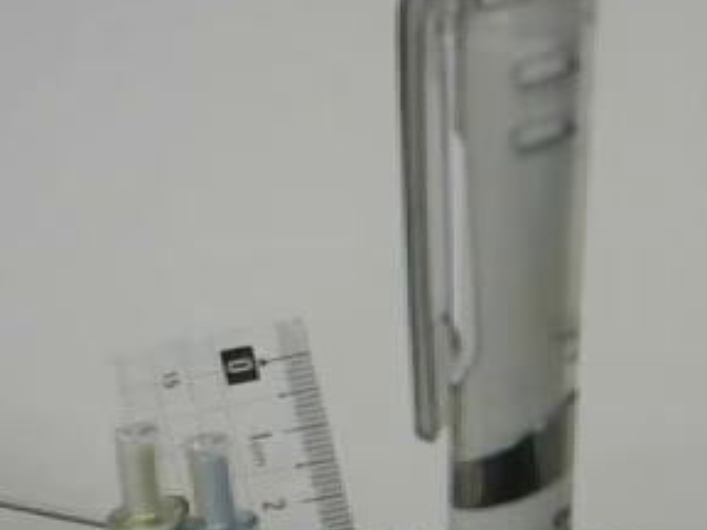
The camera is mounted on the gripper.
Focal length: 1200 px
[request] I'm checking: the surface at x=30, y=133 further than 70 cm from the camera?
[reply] nope
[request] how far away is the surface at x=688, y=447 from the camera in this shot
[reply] approximately 32.5 cm
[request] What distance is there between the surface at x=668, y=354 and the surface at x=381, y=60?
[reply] approximately 23.8 cm
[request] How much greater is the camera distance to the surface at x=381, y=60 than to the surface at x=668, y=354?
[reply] approximately 18.8 cm
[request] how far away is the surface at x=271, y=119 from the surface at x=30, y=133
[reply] approximately 9.9 cm
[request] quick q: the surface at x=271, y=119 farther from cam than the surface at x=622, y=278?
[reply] yep
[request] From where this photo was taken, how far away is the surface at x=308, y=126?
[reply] approximately 50.4 cm
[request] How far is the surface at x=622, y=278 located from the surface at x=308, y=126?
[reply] approximately 16.6 cm
